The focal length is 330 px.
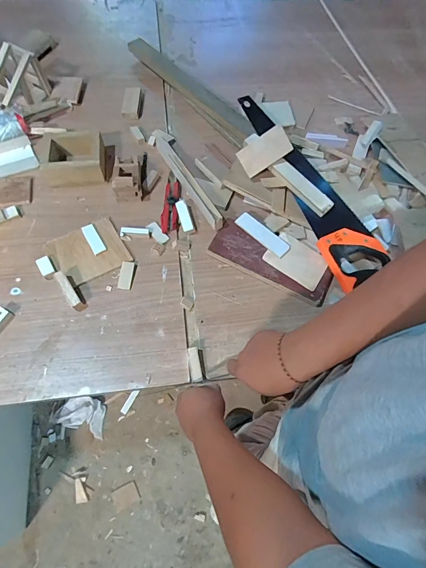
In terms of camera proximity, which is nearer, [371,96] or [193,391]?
[193,391]

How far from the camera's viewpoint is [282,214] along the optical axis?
27.00 inches

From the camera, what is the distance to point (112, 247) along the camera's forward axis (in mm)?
656

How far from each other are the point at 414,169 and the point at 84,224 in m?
0.764

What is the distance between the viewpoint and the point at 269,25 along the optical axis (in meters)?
1.028

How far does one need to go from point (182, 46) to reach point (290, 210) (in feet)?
2.229

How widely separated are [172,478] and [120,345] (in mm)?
797

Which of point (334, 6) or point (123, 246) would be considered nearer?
point (123, 246)

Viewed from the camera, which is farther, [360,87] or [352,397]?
[360,87]

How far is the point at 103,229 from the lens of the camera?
67.2cm

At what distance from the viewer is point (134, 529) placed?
3.522 feet

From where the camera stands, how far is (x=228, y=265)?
2.143ft

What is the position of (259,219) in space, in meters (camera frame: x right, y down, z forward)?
(0.102, -0.140, 0.707)

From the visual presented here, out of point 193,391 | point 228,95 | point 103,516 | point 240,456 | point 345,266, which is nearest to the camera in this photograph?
point 240,456

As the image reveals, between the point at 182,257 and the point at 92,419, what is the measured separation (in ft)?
2.799

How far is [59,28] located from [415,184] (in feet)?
3.535

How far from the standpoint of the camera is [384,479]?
0.248m

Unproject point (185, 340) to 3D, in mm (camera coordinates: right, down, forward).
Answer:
(-50, 103, 592)

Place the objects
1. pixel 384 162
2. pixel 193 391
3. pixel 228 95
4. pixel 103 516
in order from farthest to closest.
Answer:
pixel 103 516, pixel 228 95, pixel 384 162, pixel 193 391

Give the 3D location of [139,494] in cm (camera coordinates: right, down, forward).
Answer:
(-25.2, 71.9, 111.3)

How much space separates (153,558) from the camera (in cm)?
104.7

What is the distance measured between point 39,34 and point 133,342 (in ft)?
3.057

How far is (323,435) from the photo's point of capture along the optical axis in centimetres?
34.7
